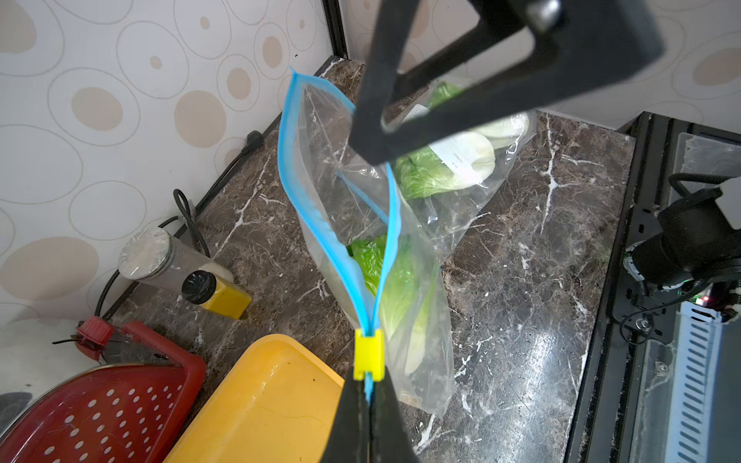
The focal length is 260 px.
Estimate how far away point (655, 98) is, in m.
0.490
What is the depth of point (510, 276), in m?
0.413
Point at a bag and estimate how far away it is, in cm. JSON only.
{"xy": [451, 176], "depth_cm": 42.9}
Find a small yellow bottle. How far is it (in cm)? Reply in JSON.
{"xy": [209, 291], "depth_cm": 36.1}
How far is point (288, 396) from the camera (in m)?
0.379
